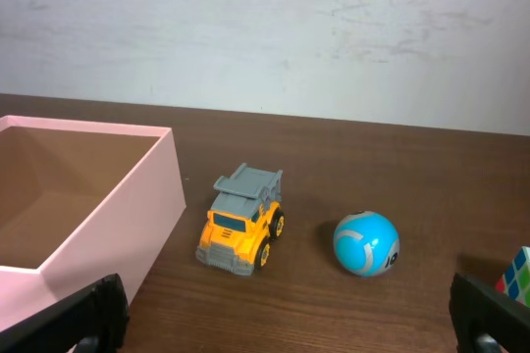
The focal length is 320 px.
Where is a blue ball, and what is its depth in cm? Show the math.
Location: (366, 244)
Edge pixels: (366, 211), (366, 276)
Size in the image = 276 - 211 = 65 px
Actual size ≈ 5.7 cm
Depth = focal length × actual size / size in the image = 320 × 5.7 / 65 = 28.1 cm
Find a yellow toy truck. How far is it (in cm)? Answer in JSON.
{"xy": [246, 217], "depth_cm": 27.5}
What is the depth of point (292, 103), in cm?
60.9
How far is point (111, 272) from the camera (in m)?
0.237
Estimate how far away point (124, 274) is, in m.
0.256
